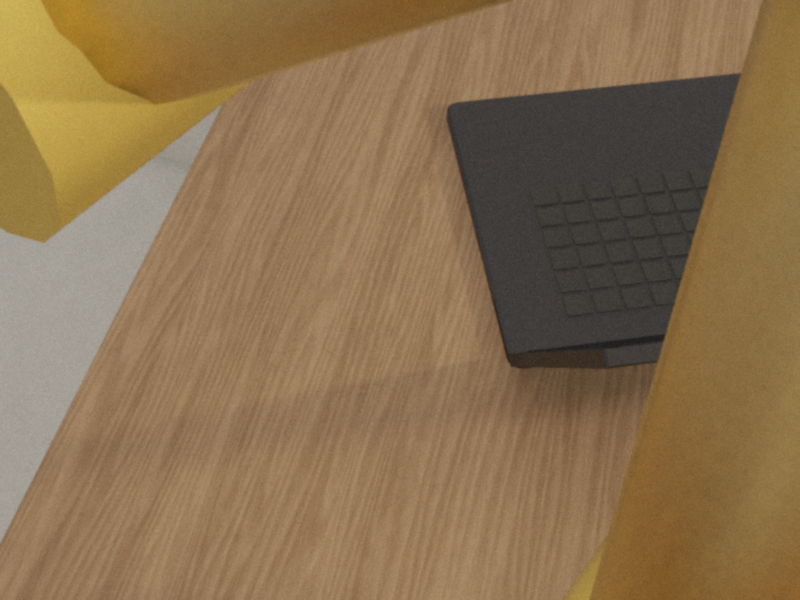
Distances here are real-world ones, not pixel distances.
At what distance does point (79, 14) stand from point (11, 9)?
0.02m

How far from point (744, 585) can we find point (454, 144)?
0.53 metres

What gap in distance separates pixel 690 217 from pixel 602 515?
228 mm

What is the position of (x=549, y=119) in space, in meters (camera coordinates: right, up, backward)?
(0.110, 0.132, -0.764)

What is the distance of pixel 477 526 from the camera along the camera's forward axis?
1.903 ft

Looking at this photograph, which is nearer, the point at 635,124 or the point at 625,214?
the point at 625,214

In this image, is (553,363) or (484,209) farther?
(484,209)

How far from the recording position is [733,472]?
227 millimetres

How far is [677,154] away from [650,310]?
0.474ft

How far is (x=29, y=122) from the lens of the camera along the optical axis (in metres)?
0.25

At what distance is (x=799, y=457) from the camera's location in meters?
0.21

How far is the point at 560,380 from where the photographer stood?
63.9cm

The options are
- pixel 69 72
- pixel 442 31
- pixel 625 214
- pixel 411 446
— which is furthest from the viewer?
pixel 442 31

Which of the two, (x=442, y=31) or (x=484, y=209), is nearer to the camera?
(x=484, y=209)

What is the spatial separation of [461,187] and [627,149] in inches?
4.81

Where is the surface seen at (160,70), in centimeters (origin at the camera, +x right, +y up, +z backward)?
(-5.8, 5.5, -25.2)

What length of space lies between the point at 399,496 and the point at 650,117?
352 millimetres

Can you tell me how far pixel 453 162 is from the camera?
2.475 ft

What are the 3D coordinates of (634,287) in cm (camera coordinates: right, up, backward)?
(15.0, 0.8, -66.6)

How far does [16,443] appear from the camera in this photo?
4.374ft

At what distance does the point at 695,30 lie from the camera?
33.26 inches

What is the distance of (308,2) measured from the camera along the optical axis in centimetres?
20.2

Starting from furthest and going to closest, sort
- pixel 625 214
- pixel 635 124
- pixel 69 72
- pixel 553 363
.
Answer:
pixel 635 124 → pixel 625 214 → pixel 553 363 → pixel 69 72
